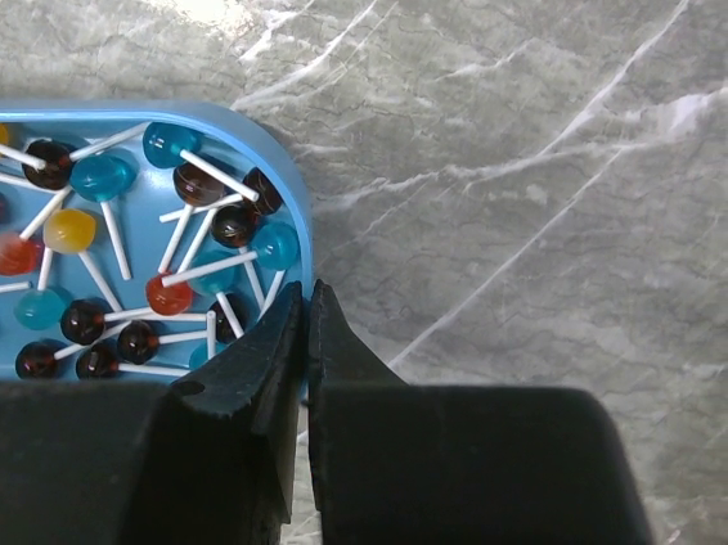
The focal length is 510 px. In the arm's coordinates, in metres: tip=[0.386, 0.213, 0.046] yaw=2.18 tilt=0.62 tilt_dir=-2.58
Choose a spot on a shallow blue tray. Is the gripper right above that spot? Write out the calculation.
Shallow blue tray: at (237, 140)
Going straight down, the gripper lands at: (308, 262)
Offset right in the image ≈ -0.018 m
Offset up in the image ≈ 0.046 m
Image right, in the arm's axes = (cos(yaw), sin(yaw)) = (cos(2.18), sin(2.18)) = (-0.572, 0.820)
Image up, in the arm's axes = (-sin(yaw), cos(yaw)) = (-0.820, -0.572)
Move = offset right · image right + offset up · image up = -0.018 · (-0.572, 0.820) + 0.046 · (-0.820, -0.572) = (-0.027, -0.041) m
New position = tip + move = (0.386, 0.213) + (-0.027, -0.041) = (0.359, 0.172) m
Distance to move = √((-0.027)² + (-0.041)²) = 0.049 m
Lined up (within 0.02 m)? 0.049 ≥ 0.02, so no
